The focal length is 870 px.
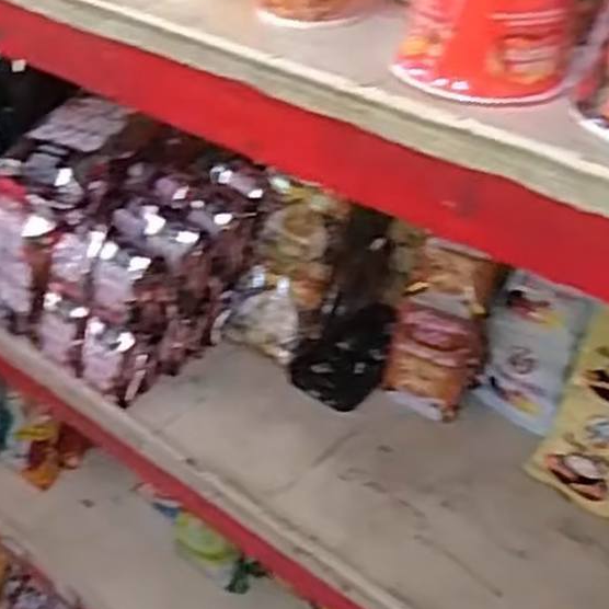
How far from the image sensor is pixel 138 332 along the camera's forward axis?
82.6 cm

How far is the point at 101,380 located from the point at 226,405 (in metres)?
0.130

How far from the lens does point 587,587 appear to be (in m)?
0.704

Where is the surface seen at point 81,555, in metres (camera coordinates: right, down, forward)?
(-0.302, 0.341, 1.150)

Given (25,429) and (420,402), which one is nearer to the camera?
(420,402)

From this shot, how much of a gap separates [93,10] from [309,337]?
423 mm

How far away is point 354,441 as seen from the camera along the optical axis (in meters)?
0.835

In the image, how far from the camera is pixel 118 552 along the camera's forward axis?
1150 millimetres

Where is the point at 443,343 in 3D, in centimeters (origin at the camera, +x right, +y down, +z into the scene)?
(13.1, 3.7, 83.3)

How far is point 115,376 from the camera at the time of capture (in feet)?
2.717

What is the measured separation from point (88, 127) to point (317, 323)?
315 millimetres

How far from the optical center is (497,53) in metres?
0.474

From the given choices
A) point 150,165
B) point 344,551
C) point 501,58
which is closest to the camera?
point 501,58

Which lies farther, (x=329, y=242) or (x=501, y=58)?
(x=329, y=242)

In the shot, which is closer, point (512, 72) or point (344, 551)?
point (512, 72)

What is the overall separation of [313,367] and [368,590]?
10.42 inches

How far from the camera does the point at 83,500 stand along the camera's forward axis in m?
1.264

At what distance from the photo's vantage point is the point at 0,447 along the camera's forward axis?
1.292 m

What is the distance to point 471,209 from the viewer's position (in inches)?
18.51

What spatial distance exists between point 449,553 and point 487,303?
0.780 feet

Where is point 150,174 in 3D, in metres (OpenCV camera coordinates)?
(-0.161, -0.136, 0.906)

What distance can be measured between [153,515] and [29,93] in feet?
1.980

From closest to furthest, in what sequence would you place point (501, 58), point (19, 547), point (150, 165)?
1. point (501, 58)
2. point (150, 165)
3. point (19, 547)
